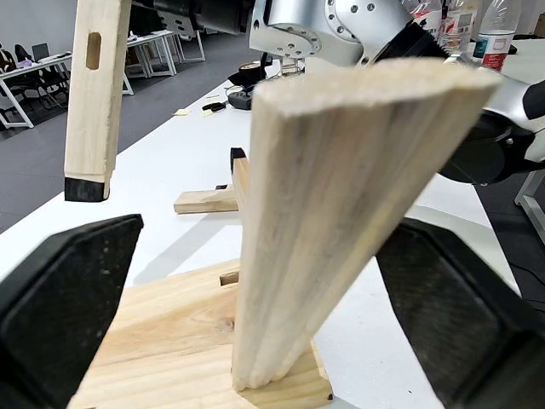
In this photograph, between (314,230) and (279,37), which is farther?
(279,37)

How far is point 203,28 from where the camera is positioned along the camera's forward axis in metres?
0.24

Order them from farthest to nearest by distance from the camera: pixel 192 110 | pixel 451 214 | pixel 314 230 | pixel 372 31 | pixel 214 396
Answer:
pixel 192 110, pixel 451 214, pixel 372 31, pixel 214 396, pixel 314 230

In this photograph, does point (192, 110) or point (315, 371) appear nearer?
point (315, 371)

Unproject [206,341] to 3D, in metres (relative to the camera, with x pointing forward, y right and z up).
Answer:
(0.193, -0.047, -0.095)

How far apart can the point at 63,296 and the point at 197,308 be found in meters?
0.16

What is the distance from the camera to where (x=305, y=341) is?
0.11m

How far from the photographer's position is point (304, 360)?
17.3 cm

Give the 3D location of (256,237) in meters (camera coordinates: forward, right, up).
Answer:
(0.068, -0.003, -0.006)

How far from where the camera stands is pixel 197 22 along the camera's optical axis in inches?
9.04

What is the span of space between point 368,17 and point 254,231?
0.802ft

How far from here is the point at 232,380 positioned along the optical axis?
170mm

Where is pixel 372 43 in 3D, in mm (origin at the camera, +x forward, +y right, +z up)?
(226, 91, 150)

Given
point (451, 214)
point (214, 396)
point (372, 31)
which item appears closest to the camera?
point (214, 396)

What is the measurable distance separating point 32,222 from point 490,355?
0.57m

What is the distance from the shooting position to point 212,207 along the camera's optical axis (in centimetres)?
39.5

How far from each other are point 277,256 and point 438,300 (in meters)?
0.04

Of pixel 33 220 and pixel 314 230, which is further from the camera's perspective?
pixel 33 220

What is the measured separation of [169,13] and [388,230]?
0.26 m

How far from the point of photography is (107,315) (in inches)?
3.26

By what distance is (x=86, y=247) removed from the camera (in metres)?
0.07

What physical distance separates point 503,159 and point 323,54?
0.19 metres

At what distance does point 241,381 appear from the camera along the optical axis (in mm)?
152
